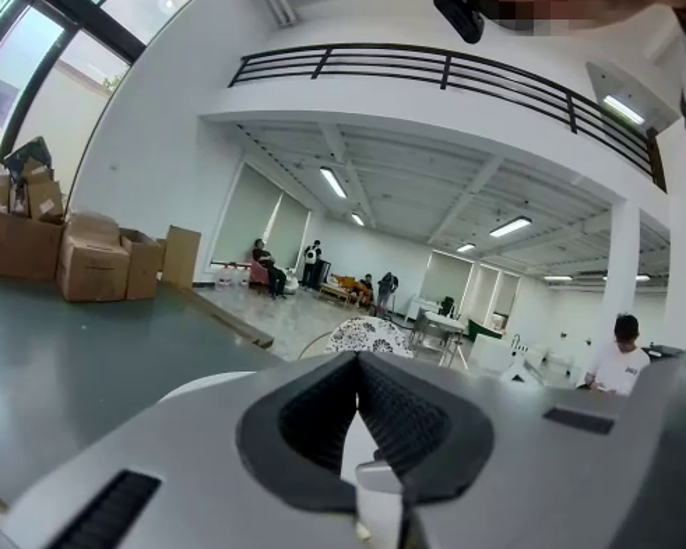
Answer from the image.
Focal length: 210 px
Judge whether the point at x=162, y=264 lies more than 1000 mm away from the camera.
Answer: yes
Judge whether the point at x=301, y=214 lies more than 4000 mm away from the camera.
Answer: yes
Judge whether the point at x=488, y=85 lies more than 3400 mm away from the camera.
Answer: no
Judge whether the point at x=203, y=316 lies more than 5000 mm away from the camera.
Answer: no
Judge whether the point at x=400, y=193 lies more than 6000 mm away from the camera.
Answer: no
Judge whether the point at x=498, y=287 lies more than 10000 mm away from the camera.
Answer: no
